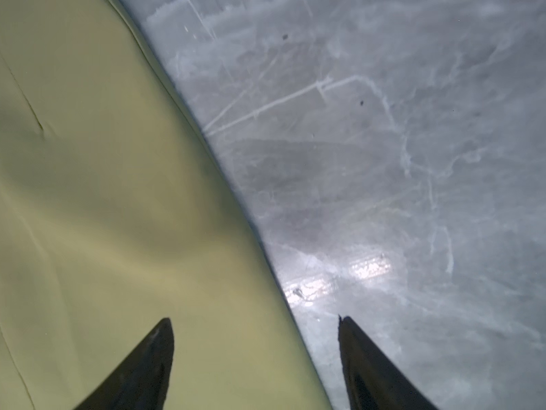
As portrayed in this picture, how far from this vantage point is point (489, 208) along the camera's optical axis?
137 millimetres

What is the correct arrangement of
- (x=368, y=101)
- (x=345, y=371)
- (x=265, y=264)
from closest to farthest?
(x=345, y=371) < (x=368, y=101) < (x=265, y=264)

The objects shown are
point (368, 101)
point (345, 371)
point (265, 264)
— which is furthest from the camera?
point (265, 264)

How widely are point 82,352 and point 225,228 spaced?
14.9 centimetres

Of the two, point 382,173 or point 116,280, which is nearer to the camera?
point 382,173

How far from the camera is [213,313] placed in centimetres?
16.2

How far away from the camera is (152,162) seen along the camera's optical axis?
0.482 feet

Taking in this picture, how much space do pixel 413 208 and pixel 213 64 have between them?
14.3 cm

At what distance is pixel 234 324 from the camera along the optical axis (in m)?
0.162

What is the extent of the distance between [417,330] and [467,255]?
52mm

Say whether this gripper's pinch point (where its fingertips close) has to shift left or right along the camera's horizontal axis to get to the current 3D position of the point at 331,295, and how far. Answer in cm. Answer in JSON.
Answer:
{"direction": "right", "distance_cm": 4.6}

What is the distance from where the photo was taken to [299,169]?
142 mm

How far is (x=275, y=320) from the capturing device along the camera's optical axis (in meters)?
0.159

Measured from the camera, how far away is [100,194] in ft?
0.495

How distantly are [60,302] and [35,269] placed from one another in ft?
0.098

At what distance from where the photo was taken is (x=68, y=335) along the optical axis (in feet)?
0.550

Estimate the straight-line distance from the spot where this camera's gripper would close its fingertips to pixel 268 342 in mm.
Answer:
78

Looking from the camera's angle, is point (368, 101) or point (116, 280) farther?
point (116, 280)

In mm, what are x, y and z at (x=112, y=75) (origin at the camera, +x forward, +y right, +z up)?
(140, -105, 79)

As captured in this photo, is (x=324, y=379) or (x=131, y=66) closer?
(x=131, y=66)

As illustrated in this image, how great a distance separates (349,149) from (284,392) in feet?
0.530

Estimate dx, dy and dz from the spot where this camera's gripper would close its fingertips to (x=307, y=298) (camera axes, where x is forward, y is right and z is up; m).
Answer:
(0.060, 0.031, -0.009)

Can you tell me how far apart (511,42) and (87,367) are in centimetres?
33.2

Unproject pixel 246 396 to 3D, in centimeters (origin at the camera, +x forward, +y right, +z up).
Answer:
(17.0, -2.0, -13.1)

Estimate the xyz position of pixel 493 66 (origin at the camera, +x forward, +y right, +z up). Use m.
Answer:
(0.126, 0.113, 0.067)

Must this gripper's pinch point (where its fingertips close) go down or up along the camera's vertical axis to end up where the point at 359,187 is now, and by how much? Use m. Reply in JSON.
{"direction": "up", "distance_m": 0.058}

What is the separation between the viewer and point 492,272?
0.143 m
